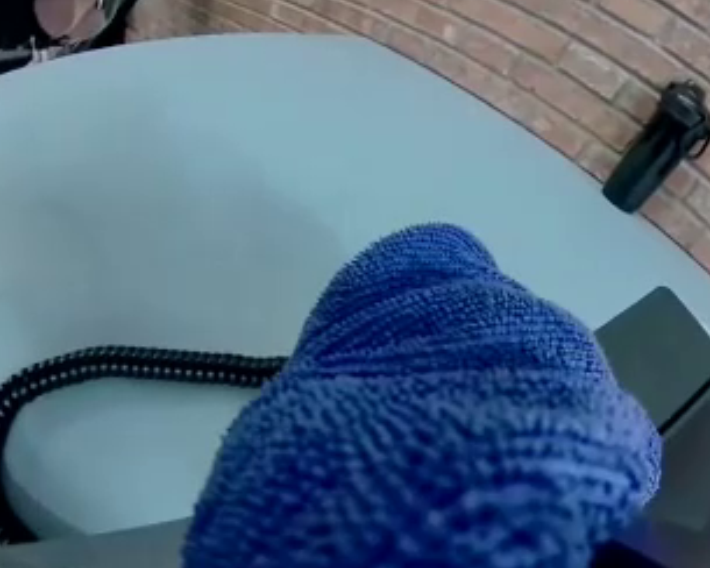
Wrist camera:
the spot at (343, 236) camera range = 24.8 centimetres
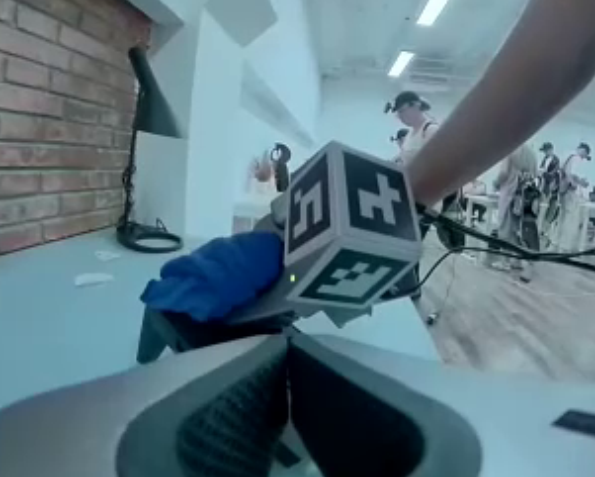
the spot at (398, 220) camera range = 17.2 centimetres
